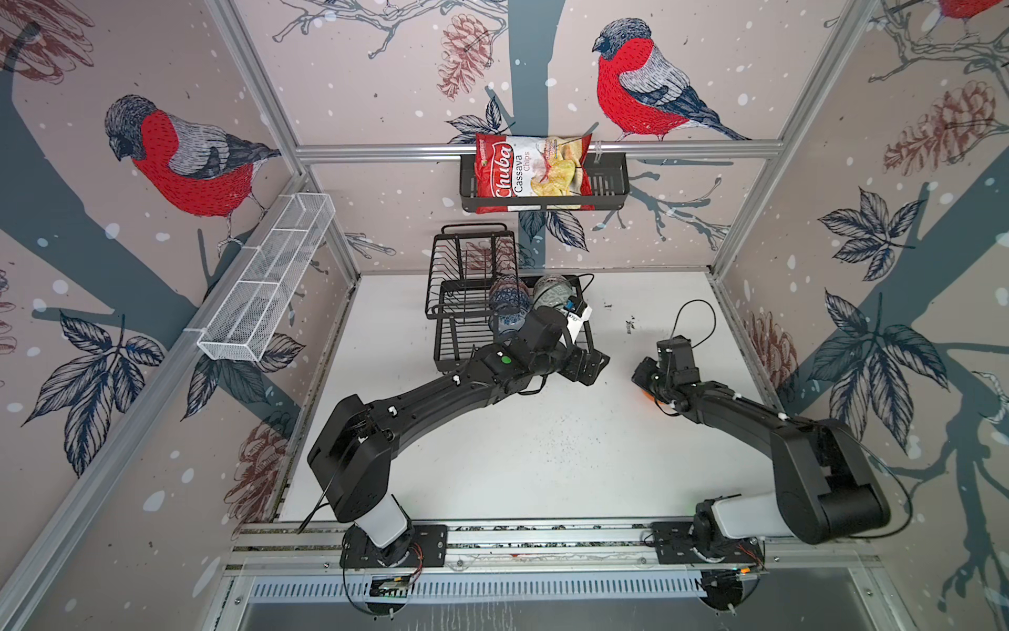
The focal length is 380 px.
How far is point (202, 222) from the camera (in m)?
0.704
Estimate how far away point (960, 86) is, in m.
0.578
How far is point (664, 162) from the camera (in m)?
1.022
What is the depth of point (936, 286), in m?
0.607
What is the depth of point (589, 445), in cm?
88.0
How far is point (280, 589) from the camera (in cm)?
70.4
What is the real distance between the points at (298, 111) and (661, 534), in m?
1.230
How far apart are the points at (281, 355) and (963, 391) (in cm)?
129.6
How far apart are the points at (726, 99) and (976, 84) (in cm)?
41.9
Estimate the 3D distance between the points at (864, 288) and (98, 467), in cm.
126.1
